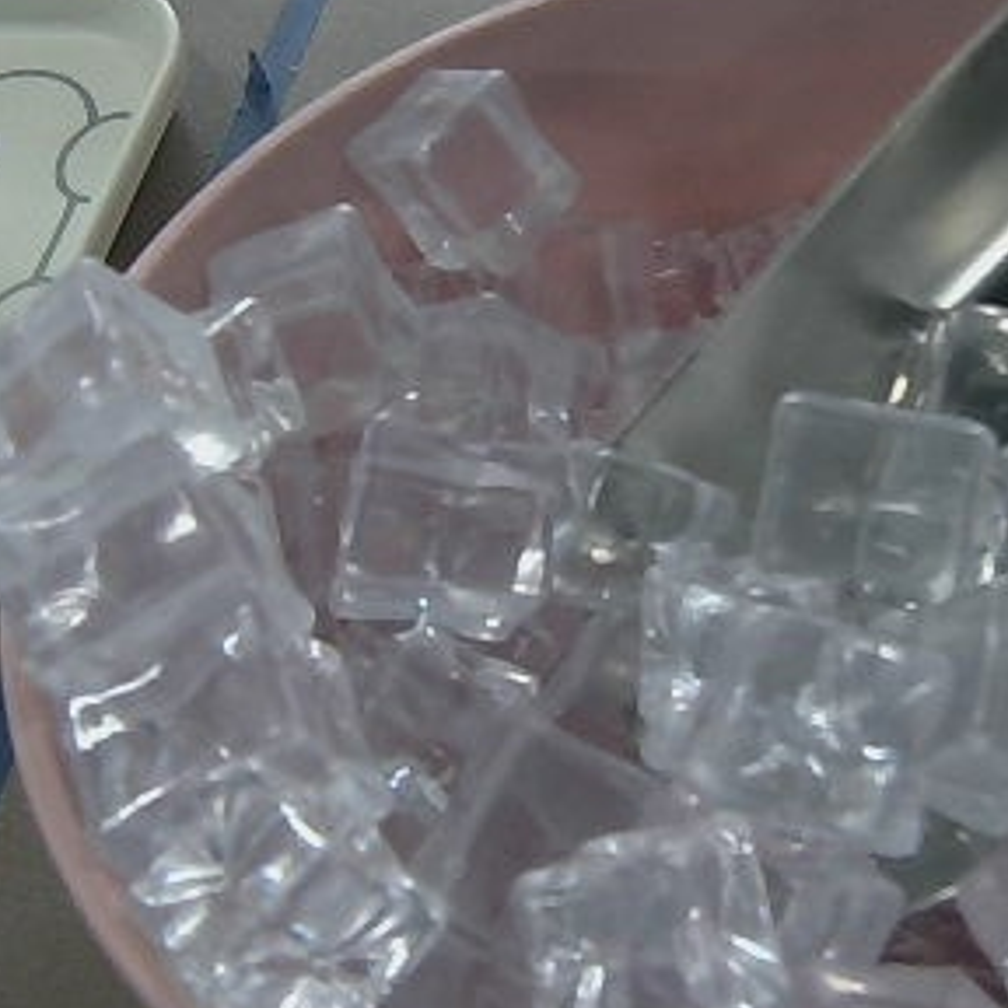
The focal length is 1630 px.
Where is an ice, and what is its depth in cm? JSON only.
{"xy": [456, 155], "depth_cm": 24.0}
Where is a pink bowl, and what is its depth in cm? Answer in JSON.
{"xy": [712, 85], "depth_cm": 26.5}
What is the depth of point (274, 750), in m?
0.173
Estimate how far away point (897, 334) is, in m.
0.204
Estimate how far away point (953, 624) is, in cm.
17.1
